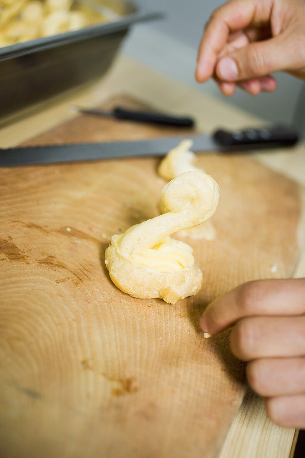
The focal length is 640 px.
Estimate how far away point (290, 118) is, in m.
1.087
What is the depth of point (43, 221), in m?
0.626
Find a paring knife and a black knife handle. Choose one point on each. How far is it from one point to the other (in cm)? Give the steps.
Paring knife: pixel (139, 115), depth ≈ 81.8 cm
Black knife handle: pixel (256, 138), depth ≈ 83.4 cm
Gap in the image plane ≈ 15.6 cm
Depth gap = 83.4 − 81.8 = 1.6 cm
Straight-line distance = √(gap in the image plane² + depth gap²) = √(15.6² + 1.6²) = 15.7 cm
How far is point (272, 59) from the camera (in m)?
0.711
